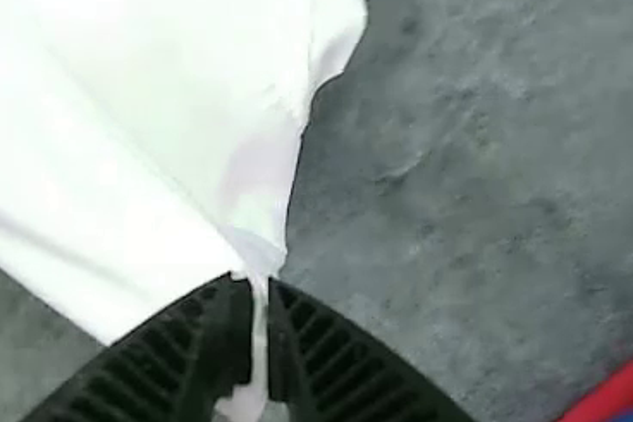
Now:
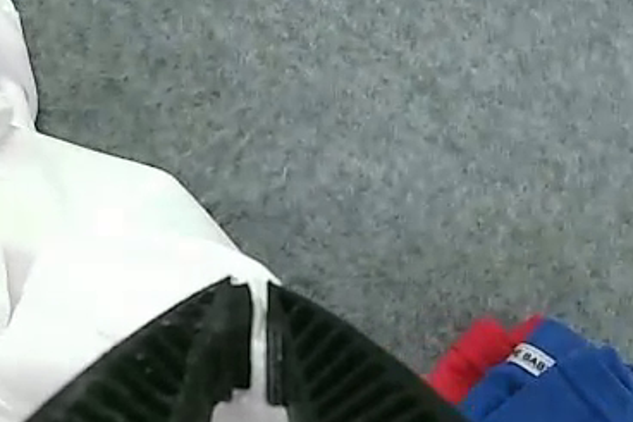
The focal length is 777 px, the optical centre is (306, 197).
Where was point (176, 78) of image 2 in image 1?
out of view
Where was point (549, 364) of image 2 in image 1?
out of view
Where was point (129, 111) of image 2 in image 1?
out of view
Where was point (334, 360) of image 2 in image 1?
on the gripper
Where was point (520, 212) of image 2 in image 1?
out of view
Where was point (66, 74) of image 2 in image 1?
out of view
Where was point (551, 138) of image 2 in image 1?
out of view
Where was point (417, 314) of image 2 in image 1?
out of view
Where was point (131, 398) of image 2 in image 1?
on the gripper
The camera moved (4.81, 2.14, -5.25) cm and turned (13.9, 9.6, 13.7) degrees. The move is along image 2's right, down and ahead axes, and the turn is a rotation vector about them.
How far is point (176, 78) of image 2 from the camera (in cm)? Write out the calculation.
Match in image 1: out of view, so can't triangulate
Depth by eye ≈ 34.0 cm
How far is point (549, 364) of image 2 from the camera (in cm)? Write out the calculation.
Match in image 1: out of view, so can't triangulate
Depth by eye ≈ 33.2 cm
